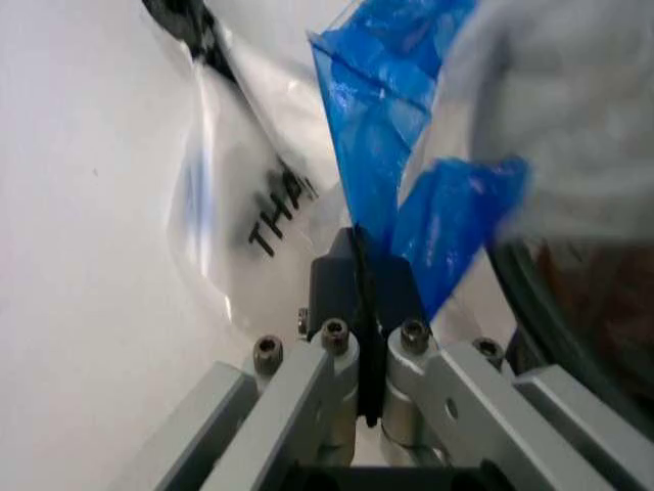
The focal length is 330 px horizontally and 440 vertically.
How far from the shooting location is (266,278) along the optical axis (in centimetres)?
30.7

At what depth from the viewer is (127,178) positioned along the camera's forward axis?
0.946ft

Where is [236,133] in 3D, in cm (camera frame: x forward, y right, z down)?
(31.1, -8.3, -8.3)

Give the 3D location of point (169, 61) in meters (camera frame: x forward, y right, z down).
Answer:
(0.300, -0.143, -0.130)

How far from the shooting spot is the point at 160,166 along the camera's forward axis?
0.30m

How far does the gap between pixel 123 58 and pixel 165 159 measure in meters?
0.07

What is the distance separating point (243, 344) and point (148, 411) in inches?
3.74

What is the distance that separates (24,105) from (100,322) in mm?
141

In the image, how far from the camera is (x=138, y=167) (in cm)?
29.2

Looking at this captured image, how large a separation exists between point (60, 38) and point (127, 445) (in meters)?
0.26

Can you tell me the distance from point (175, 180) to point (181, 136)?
31mm

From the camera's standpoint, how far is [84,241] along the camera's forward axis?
27.6cm

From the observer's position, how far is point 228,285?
0.938ft

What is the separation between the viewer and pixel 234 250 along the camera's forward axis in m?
0.29

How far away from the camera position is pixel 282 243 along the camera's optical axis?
0.32 meters

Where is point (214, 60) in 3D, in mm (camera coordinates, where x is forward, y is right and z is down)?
(298, -101, -129)

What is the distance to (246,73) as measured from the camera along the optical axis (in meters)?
0.29

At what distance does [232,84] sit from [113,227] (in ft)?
0.46
